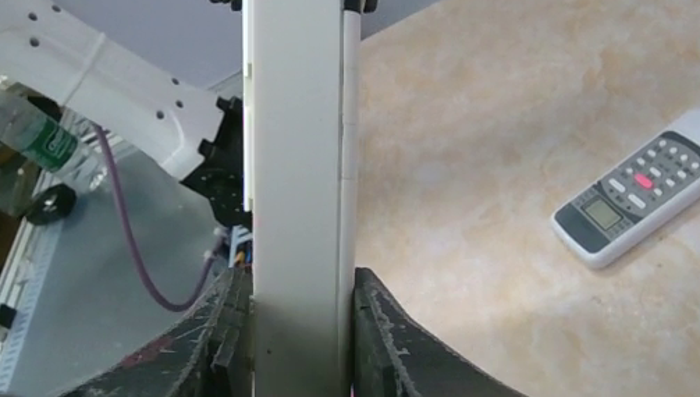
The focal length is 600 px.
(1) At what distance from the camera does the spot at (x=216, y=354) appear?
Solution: Approximately 9.1 cm
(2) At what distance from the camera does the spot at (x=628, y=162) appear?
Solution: Approximately 43.6 cm
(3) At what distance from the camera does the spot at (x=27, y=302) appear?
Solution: Approximately 80.3 cm
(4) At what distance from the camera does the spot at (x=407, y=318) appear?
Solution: Approximately 10.9 cm
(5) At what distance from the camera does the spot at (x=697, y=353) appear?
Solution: Approximately 36.4 cm
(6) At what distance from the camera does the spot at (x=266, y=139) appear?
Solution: Approximately 11.9 cm
